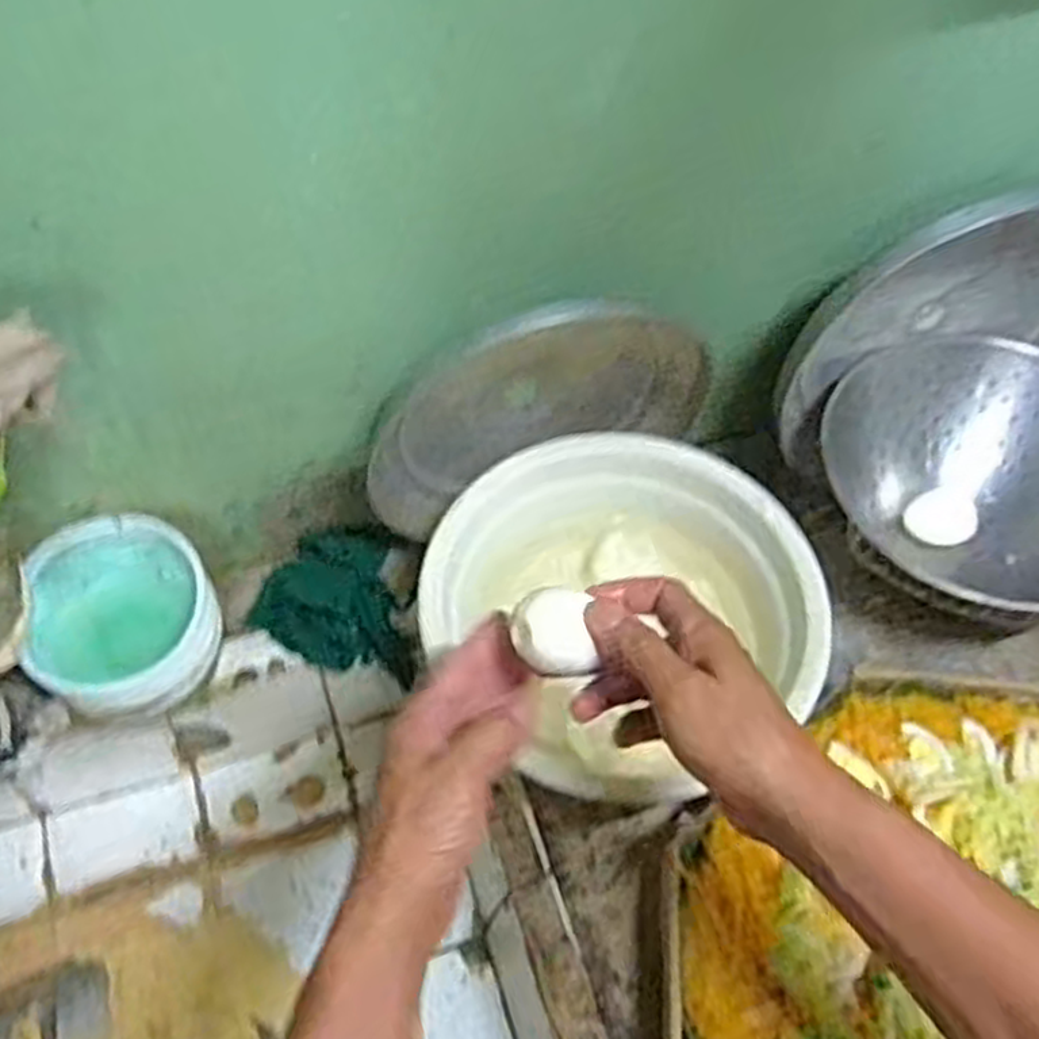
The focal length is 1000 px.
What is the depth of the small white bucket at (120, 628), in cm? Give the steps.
Edge pixels: (24, 618), (222, 618)
Real size ≈ 12.5 cm
Apparent size = 222 - 24 = 198 px
Depth = focal length × real size / apparent size = 1000 × 12.5 / 198 = 63.1 cm
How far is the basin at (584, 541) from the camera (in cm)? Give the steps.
Edge pixels: (416, 618), (833, 618)
Real size ≈ 27.9 cm
Apparent size = 833 - 416 = 417 px
Depth = focal length × real size / apparent size = 1000 × 27.9 / 417 = 66.9 cm
